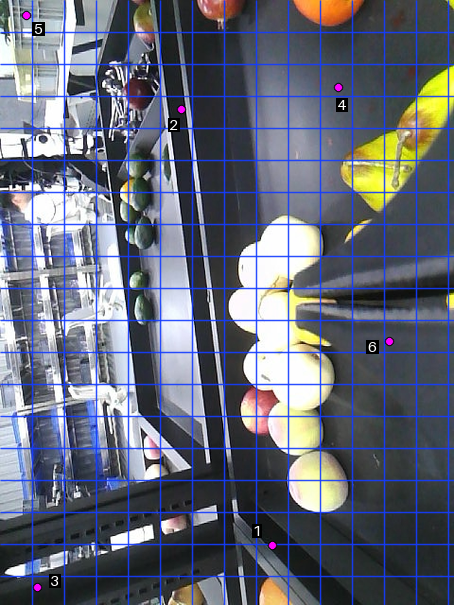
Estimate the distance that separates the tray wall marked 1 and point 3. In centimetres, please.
around 41 centimetres

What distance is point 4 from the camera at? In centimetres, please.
around 55 centimetres

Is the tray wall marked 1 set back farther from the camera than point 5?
no

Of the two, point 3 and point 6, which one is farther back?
point 3

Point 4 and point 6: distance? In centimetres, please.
around 56 centimetres

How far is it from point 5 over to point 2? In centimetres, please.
around 164 centimetres

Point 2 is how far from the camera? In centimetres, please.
around 92 centimetres

